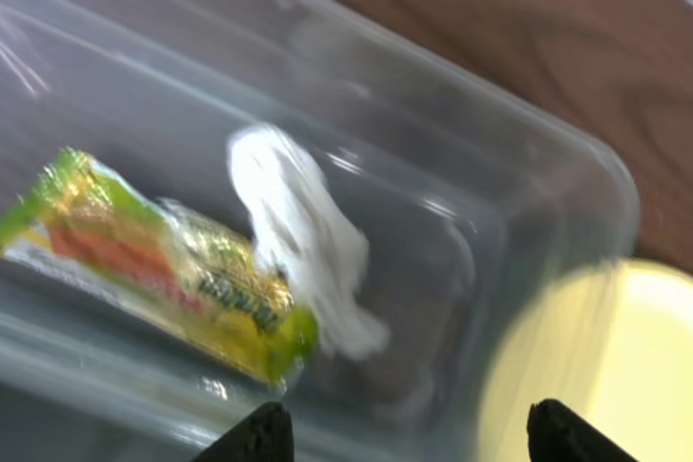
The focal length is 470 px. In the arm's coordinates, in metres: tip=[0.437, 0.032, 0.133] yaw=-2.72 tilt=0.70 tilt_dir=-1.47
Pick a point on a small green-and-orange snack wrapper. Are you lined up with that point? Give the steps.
Small green-and-orange snack wrapper: pixel (133, 249)
Going straight down, the gripper lands at: (330, 383)
Error right in the picture ≈ -0.088 m
Error up in the picture ≈ 0.056 m
Picture right, in the arm's axes = (cos(yaw), sin(yaw)) = (cos(-2.72), sin(-2.72)) = (-0.912, -0.409)
Picture up, in the arm's axes = (-sin(yaw), cos(yaw)) = (0.409, -0.912)
Move = error right × picture right + error up × picture up = -0.088 × (-0.912, -0.409) + 0.056 × (0.409, -0.912) = (0.103, -0.015) m
Target = tip + move = (0.437, 0.032) + (0.103, -0.015) = (0.540, 0.017) m
Distance to move = √(0.103² + (-0.015)²) = 0.104 m
Lined up (within 0.02 m)? 0.104 ≥ 0.02, so no
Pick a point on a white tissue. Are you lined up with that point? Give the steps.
White tissue: pixel (311, 245)
Going straight down, the gripper lands at: (330, 383)
Error right in the picture ≈ -0.013 m
Error up in the picture ≈ 0.063 m
Picture right, in the arm's axes = (cos(yaw), sin(yaw)) = (cos(-2.72), sin(-2.72)) = (-0.912, -0.409)
Picture up, in the arm's axes = (-sin(yaw), cos(yaw)) = (0.409, -0.912)
Move = error right × picture right + error up × picture up = -0.013 × (-0.912, -0.409) + 0.063 × (0.409, -0.912) = (0.038, -0.052) m
Target = tip + move = (0.437, 0.032) + (0.038, -0.052) = (0.475, -0.020) m
Distance to move = √(0.038² + (-0.052)²) = 0.064 m
Lined up (within 0.02 m)? 0.064 ≥ 0.02, so no
